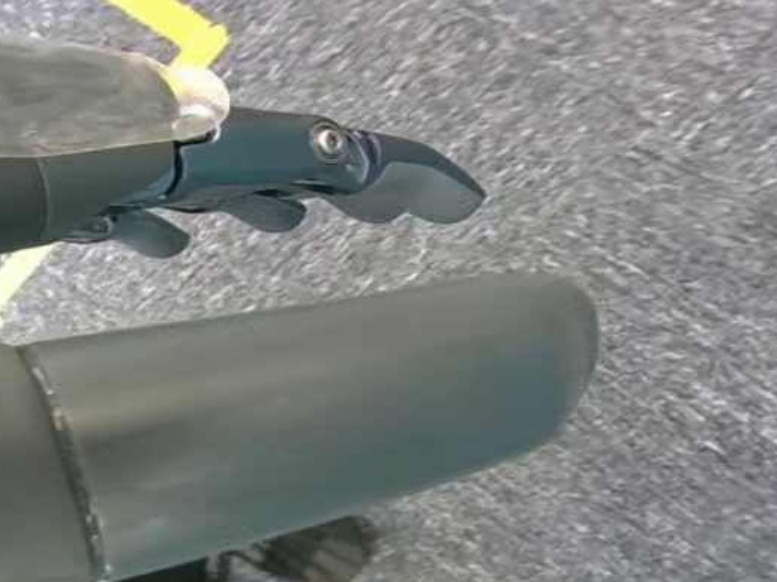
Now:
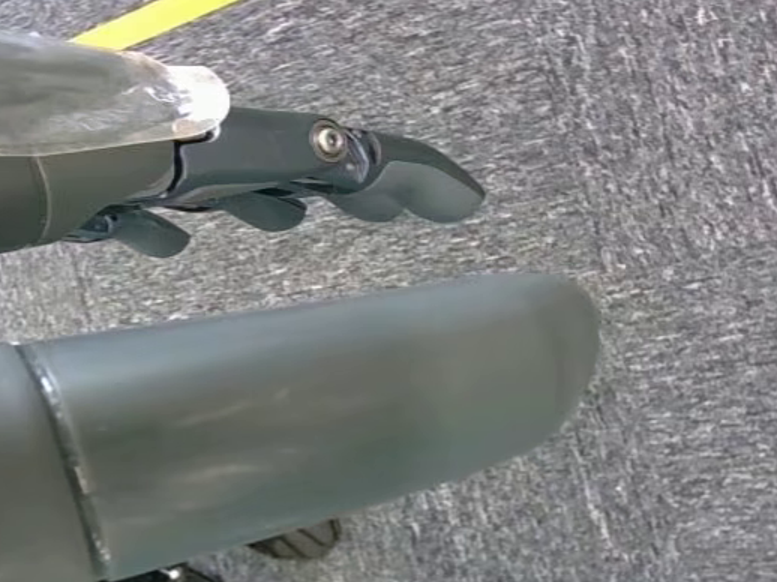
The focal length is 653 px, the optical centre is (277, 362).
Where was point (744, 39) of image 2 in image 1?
out of view
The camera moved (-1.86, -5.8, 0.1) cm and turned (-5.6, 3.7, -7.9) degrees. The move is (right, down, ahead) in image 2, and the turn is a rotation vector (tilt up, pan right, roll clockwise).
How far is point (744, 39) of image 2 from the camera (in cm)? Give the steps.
Match in image 1: out of view, so can't triangulate
Depth by eye ≈ 66.3 cm
